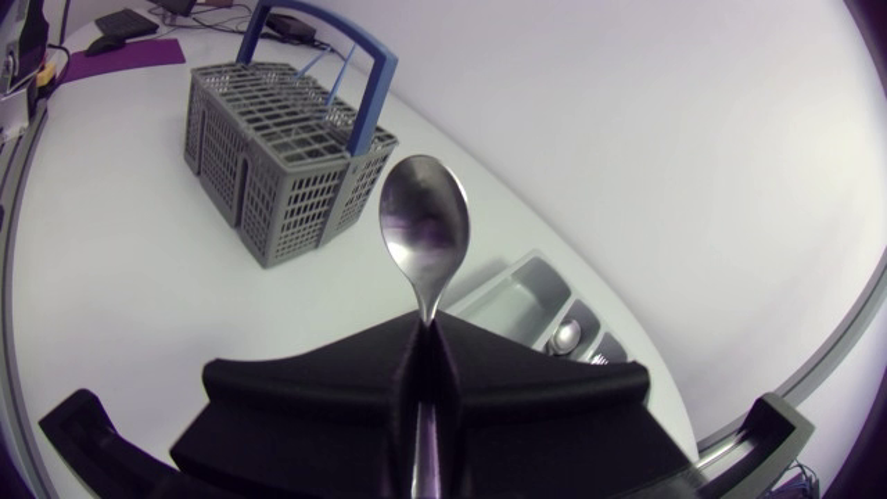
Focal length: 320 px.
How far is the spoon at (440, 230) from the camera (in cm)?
10.2
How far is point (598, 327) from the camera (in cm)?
37.6
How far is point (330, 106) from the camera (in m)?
0.305
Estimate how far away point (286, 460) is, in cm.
3.1
